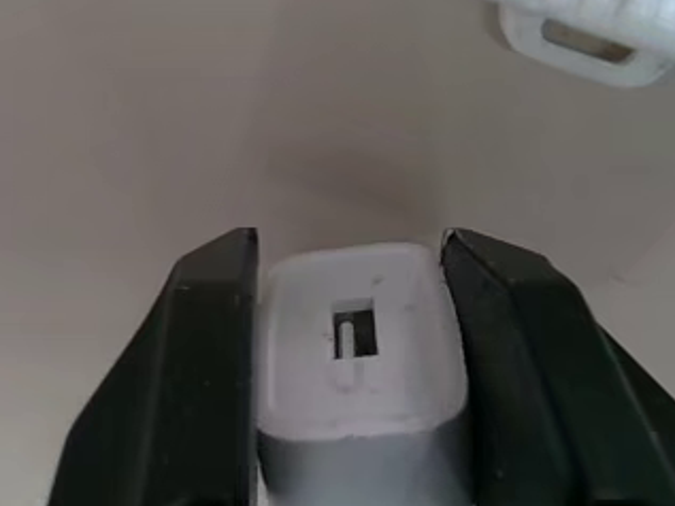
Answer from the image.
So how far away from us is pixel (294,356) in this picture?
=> Roughly 8.7 centimetres.
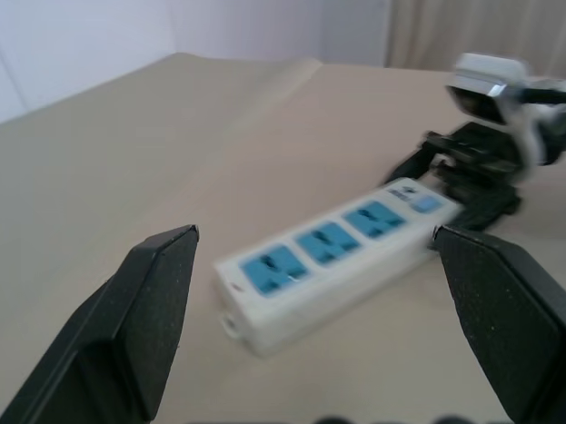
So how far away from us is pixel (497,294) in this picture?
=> Roughly 7.3 centimetres.
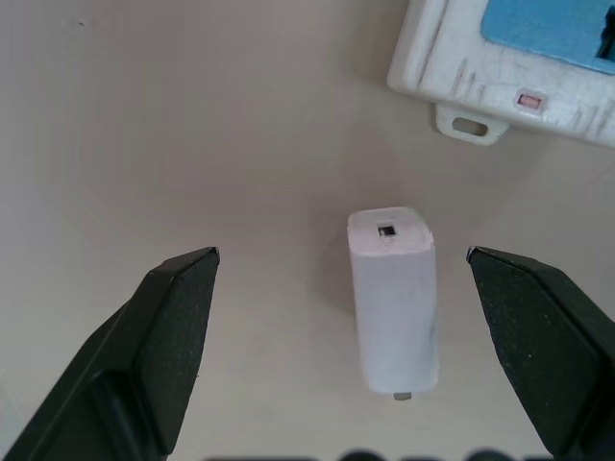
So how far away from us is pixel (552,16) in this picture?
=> Roughly 8.6 centimetres.
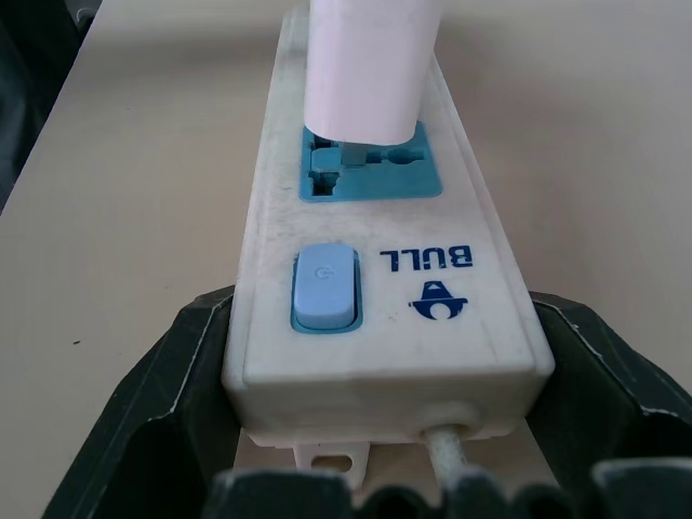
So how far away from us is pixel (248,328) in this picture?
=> Roughly 7.3 centimetres.
